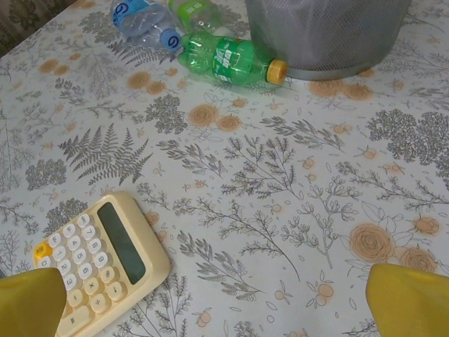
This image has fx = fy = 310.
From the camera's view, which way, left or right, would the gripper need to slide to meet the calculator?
left
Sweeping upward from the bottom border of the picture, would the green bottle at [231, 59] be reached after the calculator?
yes
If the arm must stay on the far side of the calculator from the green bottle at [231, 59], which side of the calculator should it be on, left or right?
left
